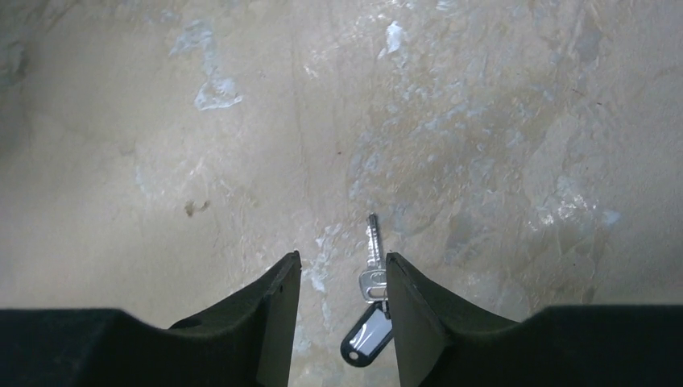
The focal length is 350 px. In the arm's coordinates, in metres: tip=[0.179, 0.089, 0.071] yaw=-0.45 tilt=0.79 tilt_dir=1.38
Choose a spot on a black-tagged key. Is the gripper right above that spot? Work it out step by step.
Black-tagged key: at (372, 270)
Spot straight below the gripper: (369, 237)
Offset right in the image ≈ 0.001 m
Offset up in the image ≈ -0.020 m
Image right, in the arm's axes = (cos(yaw), sin(yaw)) = (cos(-0.45), sin(-0.45)) = (0.900, -0.435)
Image up, in the arm's axes = (-sin(yaw), cos(yaw)) = (0.435, 0.900)
Move = offset right · image right + offset up · image up = 0.001 · (0.900, -0.435) + (-0.020) · (0.435, 0.900) = (-0.008, -0.018) m
Target = tip + move = (0.179, 0.089) + (-0.008, -0.018) = (0.171, 0.071) m
Distance to move = √((-0.008)² + (-0.018)²) = 0.01970 m
Lined up (within 0.02 m)? 0.01970 < 0.02, so yes
